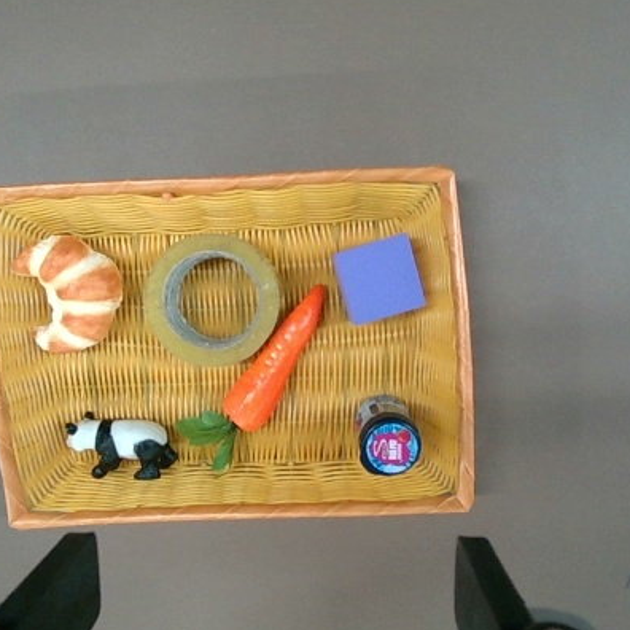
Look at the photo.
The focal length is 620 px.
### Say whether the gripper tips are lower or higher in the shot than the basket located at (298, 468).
The gripper tips are lower in the shot.

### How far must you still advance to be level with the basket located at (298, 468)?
The basket: 392 mm.

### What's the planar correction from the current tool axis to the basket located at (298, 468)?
Aligning the claw with the basket located at (298, 468) in the gripper frame takes 6 mm to the left and 89 mm down.

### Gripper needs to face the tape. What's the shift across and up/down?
Move 115 mm to the left and 73 mm up.

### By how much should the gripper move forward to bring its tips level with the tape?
The tape is 350 mm ahead.

